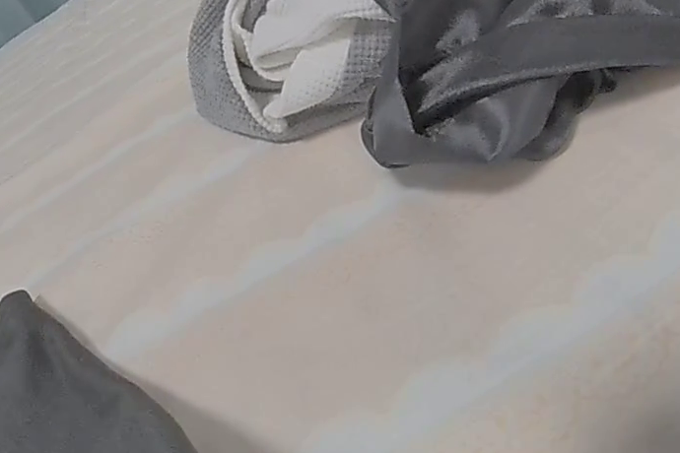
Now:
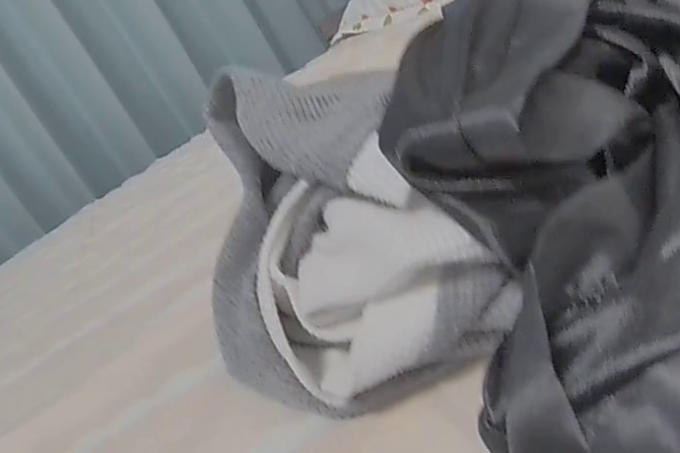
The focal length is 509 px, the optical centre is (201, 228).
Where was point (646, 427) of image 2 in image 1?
[470, 138]
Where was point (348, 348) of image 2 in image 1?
[282, 85]
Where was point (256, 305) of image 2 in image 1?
[220, 53]
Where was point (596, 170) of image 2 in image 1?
out of view
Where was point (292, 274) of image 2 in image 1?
[248, 28]
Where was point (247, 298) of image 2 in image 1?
[214, 48]
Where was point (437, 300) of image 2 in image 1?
[348, 49]
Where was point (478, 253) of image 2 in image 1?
[378, 14]
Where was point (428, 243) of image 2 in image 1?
[344, 5]
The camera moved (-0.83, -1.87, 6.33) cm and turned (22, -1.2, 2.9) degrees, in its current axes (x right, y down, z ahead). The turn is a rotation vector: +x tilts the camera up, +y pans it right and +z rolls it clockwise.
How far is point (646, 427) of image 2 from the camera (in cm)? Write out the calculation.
Same point in image 1: (470, 138)
Lens distortion: too large to triangulate
Depth ≈ 8.5 cm
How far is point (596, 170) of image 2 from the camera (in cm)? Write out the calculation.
Same point in image 1: out of view, so can't triangulate
Depth ≈ 11.5 cm
